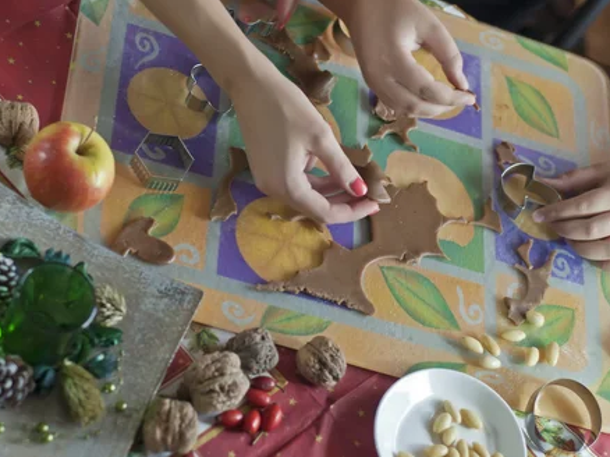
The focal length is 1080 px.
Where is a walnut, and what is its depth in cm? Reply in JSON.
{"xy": [216, 382], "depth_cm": 74.2}
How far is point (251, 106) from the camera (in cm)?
82.6
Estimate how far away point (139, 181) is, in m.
0.843
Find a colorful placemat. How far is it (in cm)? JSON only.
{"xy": [444, 159], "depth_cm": 95.7}
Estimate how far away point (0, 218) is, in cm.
76.3
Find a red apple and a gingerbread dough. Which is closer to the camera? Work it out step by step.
Red apple: at (68, 167), depth ≈ 77.9 cm
Gingerbread dough: at (387, 241), depth ≈ 88.3 cm
Comparison: 77.9 < 88.3
Closer: red apple
